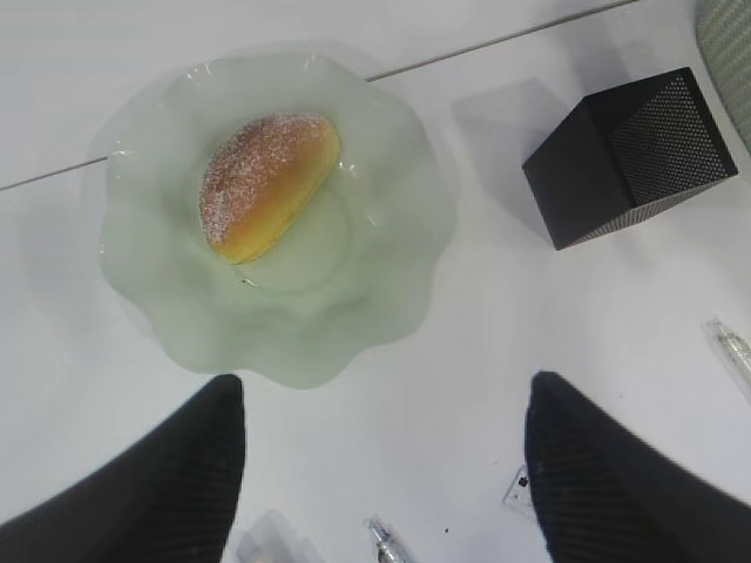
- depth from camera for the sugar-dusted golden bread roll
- Roughly 35.5cm
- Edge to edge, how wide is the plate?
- Roughly 21.4cm
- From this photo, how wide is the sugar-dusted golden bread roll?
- Roughly 6.4cm
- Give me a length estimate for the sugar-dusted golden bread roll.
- Roughly 10.7cm
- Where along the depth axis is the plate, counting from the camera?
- Roughly 40.9cm
